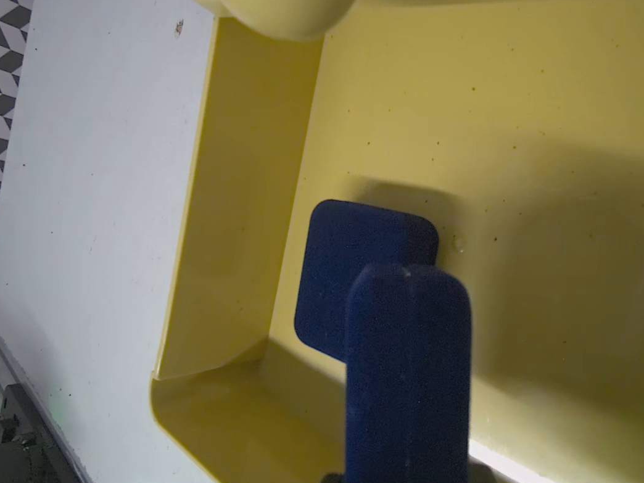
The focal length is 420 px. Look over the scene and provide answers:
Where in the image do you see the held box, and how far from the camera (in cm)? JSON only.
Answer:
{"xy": [406, 374], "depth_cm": 7.3}

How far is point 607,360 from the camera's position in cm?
11.5

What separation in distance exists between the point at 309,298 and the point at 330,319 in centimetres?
1.3

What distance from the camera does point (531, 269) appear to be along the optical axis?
132 mm

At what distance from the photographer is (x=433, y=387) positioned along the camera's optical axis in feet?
0.239

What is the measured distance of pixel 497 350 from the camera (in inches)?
5.40

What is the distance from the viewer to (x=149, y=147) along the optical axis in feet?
1.057

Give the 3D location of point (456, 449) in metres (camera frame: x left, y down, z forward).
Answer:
(-0.025, 0.035, 0.072)

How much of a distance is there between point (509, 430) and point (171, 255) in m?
0.233

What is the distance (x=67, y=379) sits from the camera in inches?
15.09

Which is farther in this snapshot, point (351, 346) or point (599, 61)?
point (599, 61)

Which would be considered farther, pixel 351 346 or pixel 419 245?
pixel 419 245

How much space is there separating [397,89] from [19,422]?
0.445 metres

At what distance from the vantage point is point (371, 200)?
176 mm

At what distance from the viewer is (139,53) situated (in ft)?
1.113

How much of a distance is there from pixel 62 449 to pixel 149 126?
26.2cm

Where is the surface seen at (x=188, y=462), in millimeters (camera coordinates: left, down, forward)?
(79, 127, 264)

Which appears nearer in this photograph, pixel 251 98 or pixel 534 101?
pixel 534 101
